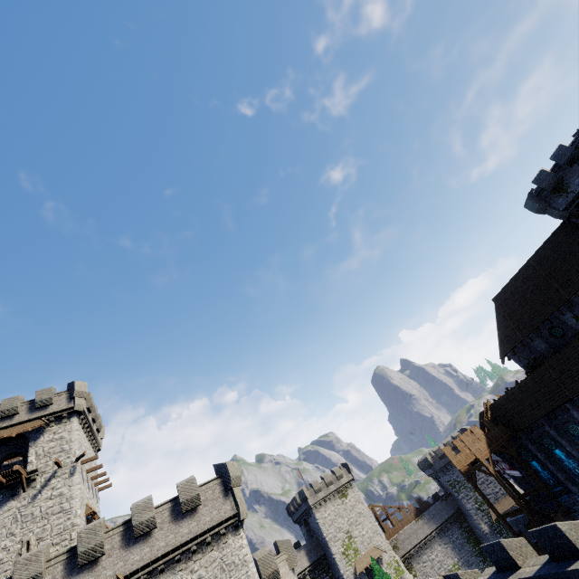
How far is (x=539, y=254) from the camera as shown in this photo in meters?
30.9

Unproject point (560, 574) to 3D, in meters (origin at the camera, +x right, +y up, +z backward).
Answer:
(9.31, -9.77, -9.95)

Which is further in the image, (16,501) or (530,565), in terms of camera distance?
(16,501)

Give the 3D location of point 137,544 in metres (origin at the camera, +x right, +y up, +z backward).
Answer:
(-9.86, -16.58, -18.84)

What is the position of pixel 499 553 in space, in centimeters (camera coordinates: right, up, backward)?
(897, -1124, -1234)

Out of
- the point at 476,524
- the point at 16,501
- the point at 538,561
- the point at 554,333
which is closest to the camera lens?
the point at 538,561

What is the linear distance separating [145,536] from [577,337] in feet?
129

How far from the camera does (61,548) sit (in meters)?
21.9

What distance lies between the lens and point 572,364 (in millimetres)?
26188

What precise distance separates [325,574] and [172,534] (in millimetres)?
41829

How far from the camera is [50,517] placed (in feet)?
75.6

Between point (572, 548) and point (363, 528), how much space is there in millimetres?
50793

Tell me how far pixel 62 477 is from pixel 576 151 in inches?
2057

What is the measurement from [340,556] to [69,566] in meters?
44.1

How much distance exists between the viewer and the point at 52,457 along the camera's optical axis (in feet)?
85.3

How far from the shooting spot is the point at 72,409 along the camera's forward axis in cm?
2889

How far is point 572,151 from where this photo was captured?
81.4ft

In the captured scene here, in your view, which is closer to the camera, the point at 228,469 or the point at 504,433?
the point at 228,469

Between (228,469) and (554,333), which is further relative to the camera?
(554,333)

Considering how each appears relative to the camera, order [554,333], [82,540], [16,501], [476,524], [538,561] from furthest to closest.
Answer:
1. [476,524]
2. [554,333]
3. [16,501]
4. [82,540]
5. [538,561]

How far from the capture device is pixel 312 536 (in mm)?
52406

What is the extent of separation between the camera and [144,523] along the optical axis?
19312 mm

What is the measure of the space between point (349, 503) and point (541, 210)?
53.6 meters
